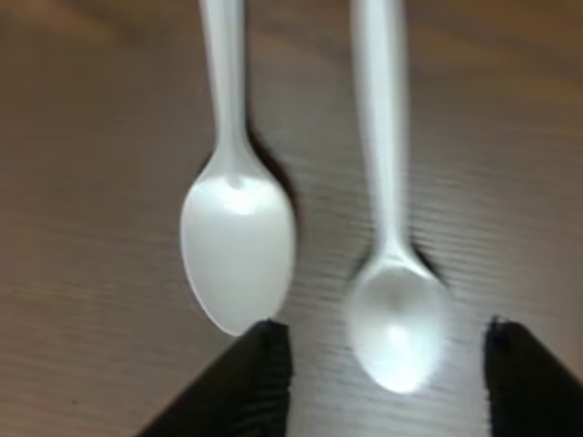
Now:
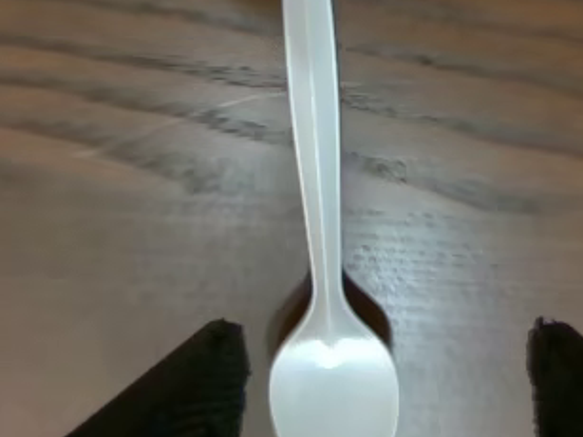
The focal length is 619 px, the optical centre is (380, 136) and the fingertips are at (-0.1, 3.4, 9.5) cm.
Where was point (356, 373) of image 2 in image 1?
[255, 215]
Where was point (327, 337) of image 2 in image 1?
[229, 175]
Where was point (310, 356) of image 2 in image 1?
[217, 194]
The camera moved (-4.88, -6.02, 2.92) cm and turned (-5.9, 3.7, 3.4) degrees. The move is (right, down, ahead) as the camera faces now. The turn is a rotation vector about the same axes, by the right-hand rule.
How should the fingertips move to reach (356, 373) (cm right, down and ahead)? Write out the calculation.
In image 1: (255, 215)
Lens distortion: small
Corrected for the turn = (255, 215) rotated by (5.9, -3.7, -3.4) degrees = (217, 160)
Shift in y = 160 - 373 = -213 px
Pixels from centre = 160 - 136 = 24 px
Depth = (focal length * move down - pixels from centre * move ahead) / shift = (619 * (-6.02) - 24 * 2.92) / (-213) = (-3726.38 - 70.08) / (-213) = -3796.46 / (-213) = 17.8 cm
Right of the camera = (x - centre x) * depth / focal length = (356 - 380) * 17.8 / 619 = -0.7 cm
Down from the camera = (y - centre y) * depth / focal length = (373 - 136) * 17.8 / 619 = 6.8 cm
Offset = (right, down, depth) - fingertips = (-0.7, 6.8, 17.8) - (-0.1, 3.4, 9.5) = (-0.6, 3.4, 8.3) cm
Between the fingers? no
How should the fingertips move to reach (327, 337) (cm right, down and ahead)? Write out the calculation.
In image 1: (229, 175)
Lens distortion: small
Corrected for the turn = (229, 175) rotated by (5.9, -3.7, -3.4) degrees = (187, 122)
Shift in y = 122 - 337 = -215 px
Pixels from centre = 122 - 136 = -14 px
Depth = (focal length * move down - pixels from centre * move ahead) / shift = (619 * (-6.02) - (-14) * 2.92) / (-215) = (-3726.38 - (-40.88)) / (-215) = -3685.5 / (-215) = 17.1 cm
Right of the camera = (x - centre x) * depth / focal length = (327 - 380) * 17.1 / 619 = -1.5 cm
Down from the camera = (y - centre y) * depth / focal length = (337 - 136) * 17.1 / 619 = 5.6 cm
Offset = (right, down, depth) - fingertips = (-1.5, 5.6, 17.1) - (-0.1, 3.4, 9.5) = (-1.4, 2.2, 7.6) cm
Between the fingers? no
